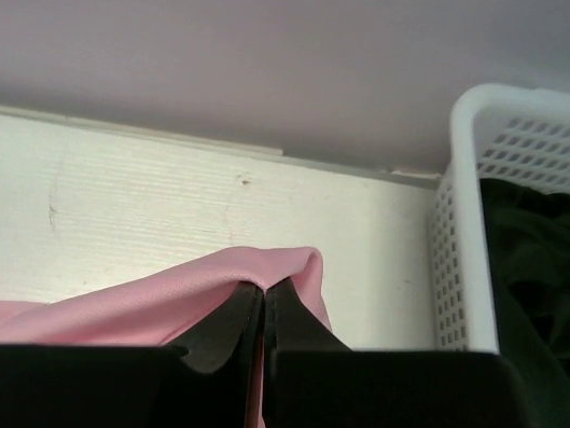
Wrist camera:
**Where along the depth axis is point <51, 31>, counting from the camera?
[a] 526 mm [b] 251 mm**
b

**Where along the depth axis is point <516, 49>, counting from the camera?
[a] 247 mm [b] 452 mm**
a

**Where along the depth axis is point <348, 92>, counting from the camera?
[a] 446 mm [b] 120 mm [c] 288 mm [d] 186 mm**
c

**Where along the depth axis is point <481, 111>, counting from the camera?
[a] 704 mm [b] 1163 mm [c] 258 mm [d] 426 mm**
c

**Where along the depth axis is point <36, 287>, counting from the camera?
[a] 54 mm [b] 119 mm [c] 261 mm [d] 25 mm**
c

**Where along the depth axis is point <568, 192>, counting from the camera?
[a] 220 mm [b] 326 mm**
b

